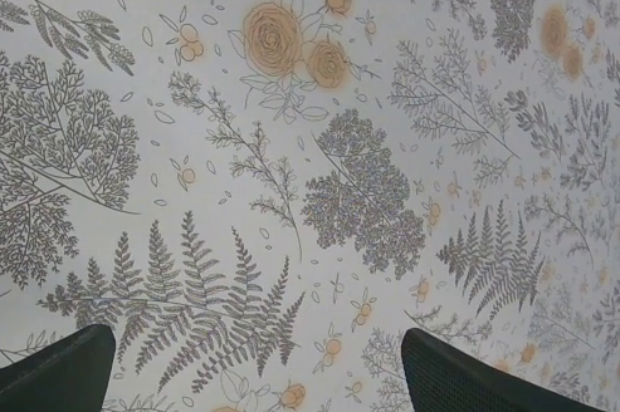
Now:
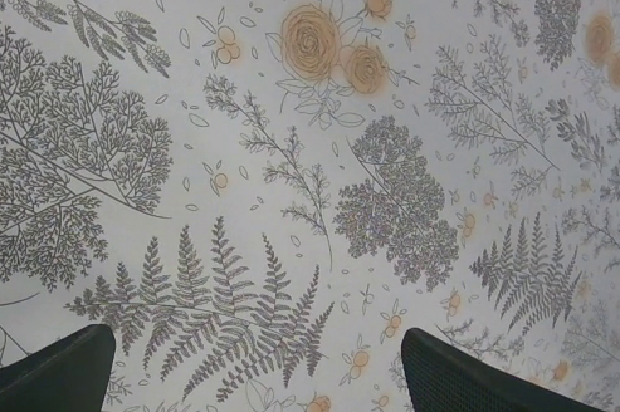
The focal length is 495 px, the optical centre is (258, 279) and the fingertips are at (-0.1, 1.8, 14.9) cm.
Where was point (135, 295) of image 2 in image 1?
[107, 290]
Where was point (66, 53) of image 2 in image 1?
[29, 53]
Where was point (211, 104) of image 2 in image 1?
[176, 100]
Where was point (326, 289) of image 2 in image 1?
[296, 279]
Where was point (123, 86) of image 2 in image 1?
[88, 84]
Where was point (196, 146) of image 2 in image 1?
[163, 142]
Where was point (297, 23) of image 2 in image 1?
[259, 20]
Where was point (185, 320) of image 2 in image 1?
[158, 314]
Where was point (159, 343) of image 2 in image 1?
[132, 337]
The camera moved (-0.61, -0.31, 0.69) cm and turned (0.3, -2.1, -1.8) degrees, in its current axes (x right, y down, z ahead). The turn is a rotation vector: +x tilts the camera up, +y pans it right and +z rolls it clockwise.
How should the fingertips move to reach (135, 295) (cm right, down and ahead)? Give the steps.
Same point in image 1: (107, 290)
Lens distortion: small
With the camera's turn undone = (107, 290) rotated by (-0.3, 2.1, 1.8) degrees = (126, 288)
Parallax in x = 126 - 135 = -9 px, too small to triangulate
Depth ≈ 24.7 cm
Right of the camera = (x - centre x) · depth / focal length = (135 - 258) · 24.7 / 495 = -6.1 cm
Down from the camera = (y - centre y) · depth / focal length = (295 - 279) · 24.7 / 495 = 0.8 cm
From the fingertips = (right, down, depth) - fingertips = (-6.1, 0.8, 24.7) - (-0.1, 1.8, 14.9) = (-6.0, -1.0, 9.8) cm
Between the fingers? no
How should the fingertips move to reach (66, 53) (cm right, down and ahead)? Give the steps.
Same point in image 1: (29, 53)
Lens distortion: small
With the camera's turn undone = (29, 53) rotated by (-0.3, 2.1, 1.8) degrees = (58, 53)
Parallax in x = 58 - 66 = -8 px, too small to triangulate
Depth ≈ 21.2 cm
Right of the camera = (x - centre x) · depth / focal length = (66 - 258) · 21.2 / 495 = -8.2 cm
Down from the camera = (y - centre y) · depth / focal length = (53 - 279) · 21.2 / 495 = -9.7 cm
From the fingertips = (right, down, depth) - fingertips = (-8.2, -9.7, 21.2) - (-0.1, 1.8, 14.9) = (-8.1, -11.5, 6.3) cm
Between the fingers? no
